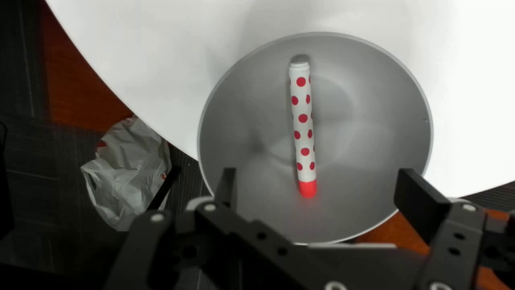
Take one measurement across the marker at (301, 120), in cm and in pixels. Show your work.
Real size ≈ 12.3 cm
Opposite edges: (298, 60), (307, 198)
Apparent size = √((307 - 298)² + (198 - 60)²) = 138 px
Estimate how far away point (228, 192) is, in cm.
13.0
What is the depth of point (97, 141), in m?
1.107
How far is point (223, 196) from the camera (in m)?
0.127
